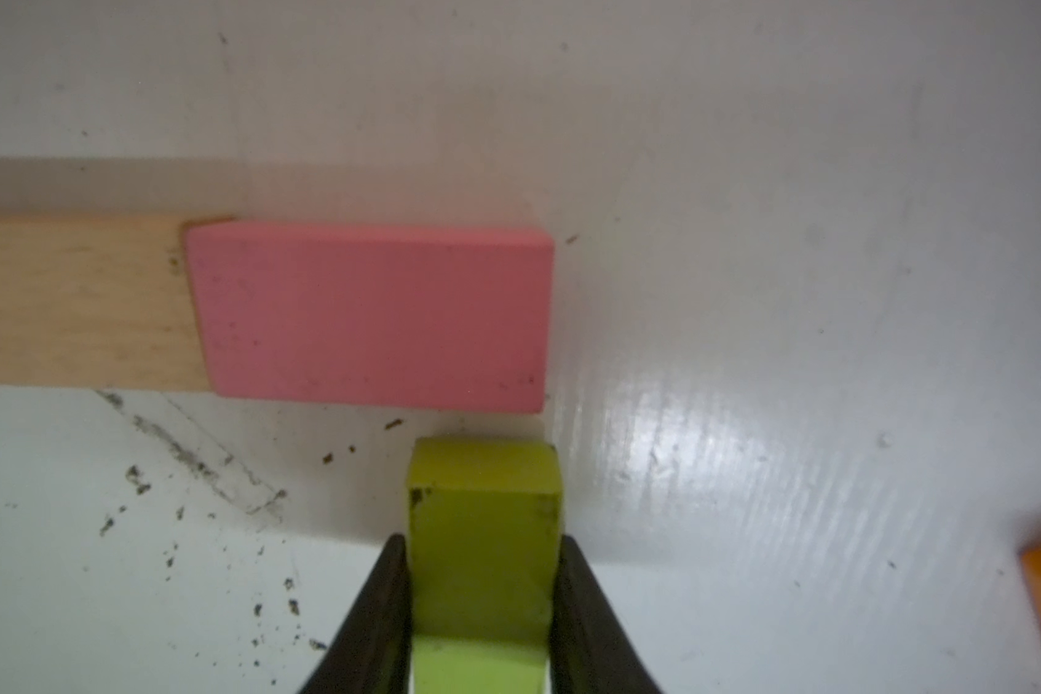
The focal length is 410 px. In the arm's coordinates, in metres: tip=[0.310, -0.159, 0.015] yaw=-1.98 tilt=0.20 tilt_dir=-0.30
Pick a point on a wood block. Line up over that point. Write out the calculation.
Wood block: pixel (41, 302)
Where the gripper would land: (483, 556)
Offset right in the picture ≈ -0.077 m
Offset up in the picture ≈ 0.059 m
Picture right, in the arm's axes = (cos(yaw), sin(yaw)) = (cos(-1.98), sin(-1.98)) = (-0.398, -0.917)
Picture up, in the arm's axes = (-sin(yaw), cos(yaw)) = (0.917, -0.398)
Move = offset right · picture right + offset up · picture up = -0.077 · (-0.398, -0.917) + 0.059 · (0.917, -0.398) = (0.085, 0.047) m
Goal = tip + move = (0.310, -0.159) + (0.085, 0.047) = (0.395, -0.112) m
Length of the move = √(0.085² + 0.047²) = 0.097 m
Lined up to begin with (within 0.02 m)? 0.097 ≥ 0.02, so no
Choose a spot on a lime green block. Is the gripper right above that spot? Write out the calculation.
Lime green block: pixel (485, 500)
Where the gripper would land: (483, 556)
Offset right in the picture ≈ 0.001 m
Offset up in the picture ≈ 0.025 m
Picture right, in the arm's axes = (cos(yaw), sin(yaw)) = (cos(-1.98), sin(-1.98)) = (-0.398, -0.917)
Picture up, in the arm's axes = (-sin(yaw), cos(yaw)) = (0.917, -0.398)
Move = offset right · picture right + offset up · picture up = 0.001 · (-0.398, -0.917) + 0.025 · (0.917, -0.398) = (0.023, -0.011) m
Goal = tip + move = (0.310, -0.159) + (0.023, -0.011) = (0.333, -0.170) m
Length of the move = √(0.023² + (-0.011)²) = 0.025 m
Lined up (within 0.02 m)? 0.025 ≥ 0.02, so no
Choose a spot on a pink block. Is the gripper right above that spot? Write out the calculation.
Pink block: pixel (373, 319)
Where the gripper would land: (483, 556)
Offset right in the picture ≈ -0.018 m
Offset up in the picture ≈ 0.057 m
Picture right, in the arm's axes = (cos(yaw), sin(yaw)) = (cos(-1.98), sin(-1.98)) = (-0.398, -0.917)
Picture up, in the arm's axes = (-sin(yaw), cos(yaw)) = (0.917, -0.398)
Move = offset right · picture right + offset up · picture up = -0.018 · (-0.398, -0.917) + 0.057 · (0.917, -0.398) = (0.059, -0.006) m
Goal = tip + move = (0.310, -0.159) + (0.059, -0.006) = (0.369, -0.165) m
Length of the move = √(0.059² + (-0.006)²) = 0.059 m
Lined up (within 0.02 m)? 0.059 ≥ 0.02, so no
